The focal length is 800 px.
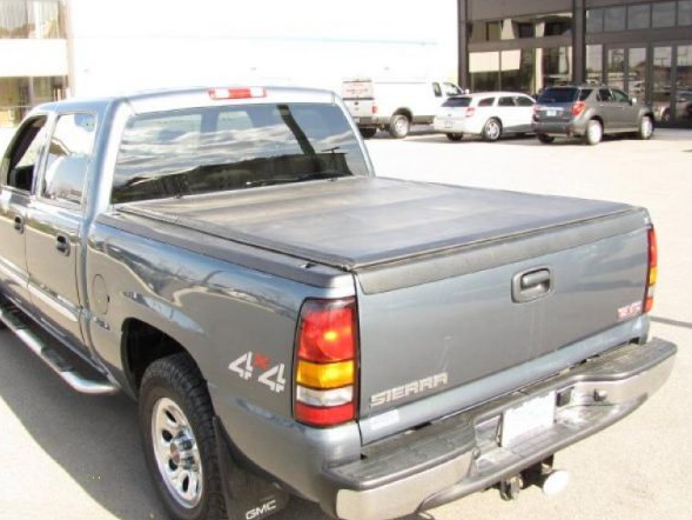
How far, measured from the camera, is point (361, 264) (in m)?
2.70

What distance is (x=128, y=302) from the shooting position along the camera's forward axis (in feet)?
11.6

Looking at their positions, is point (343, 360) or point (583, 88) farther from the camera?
point (583, 88)

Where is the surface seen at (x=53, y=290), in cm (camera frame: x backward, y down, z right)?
(-450, 17, -166)

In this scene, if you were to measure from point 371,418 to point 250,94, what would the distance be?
2.47m

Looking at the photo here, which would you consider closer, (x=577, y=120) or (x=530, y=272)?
(x=530, y=272)

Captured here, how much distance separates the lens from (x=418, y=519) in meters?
3.63

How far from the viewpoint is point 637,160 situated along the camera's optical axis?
18.8m

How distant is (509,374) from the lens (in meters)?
3.16

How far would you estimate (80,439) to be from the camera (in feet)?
14.6

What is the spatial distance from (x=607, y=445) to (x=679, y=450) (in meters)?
0.35

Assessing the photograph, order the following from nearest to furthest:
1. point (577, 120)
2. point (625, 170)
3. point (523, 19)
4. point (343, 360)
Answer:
point (343, 360) < point (625, 170) < point (577, 120) < point (523, 19)

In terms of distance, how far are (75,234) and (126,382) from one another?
83 centimetres

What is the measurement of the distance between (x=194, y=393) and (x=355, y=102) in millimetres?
26973

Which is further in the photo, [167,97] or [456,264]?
[167,97]

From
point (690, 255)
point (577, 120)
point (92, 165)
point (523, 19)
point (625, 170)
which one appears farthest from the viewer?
point (523, 19)

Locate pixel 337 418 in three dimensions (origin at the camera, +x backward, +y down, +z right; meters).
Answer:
(-2.70, 0.53, -0.03)

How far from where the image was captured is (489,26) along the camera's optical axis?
34.4 meters

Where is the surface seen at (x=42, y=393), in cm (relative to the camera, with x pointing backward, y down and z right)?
(-511, 86, -195)

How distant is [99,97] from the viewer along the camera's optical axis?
4.41 metres

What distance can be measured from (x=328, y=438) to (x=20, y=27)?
4780 centimetres

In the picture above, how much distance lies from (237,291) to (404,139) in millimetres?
26426

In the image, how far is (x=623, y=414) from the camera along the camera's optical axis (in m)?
3.50
